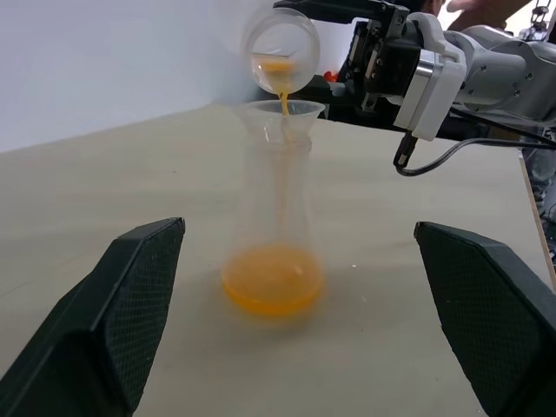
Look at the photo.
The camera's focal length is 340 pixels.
estimated depth of pixel (362, 104) (centimeters)	23.6
farther item, pixel (307, 32) vs pixel (502, 291)	pixel (307, 32)
range to pixel (293, 301) (centimeters)	25.8
pixel (534, 241) depth estimate (centimeters)	37.2
pixel (490, 47) depth from viewpoint (centimeters)	24.1
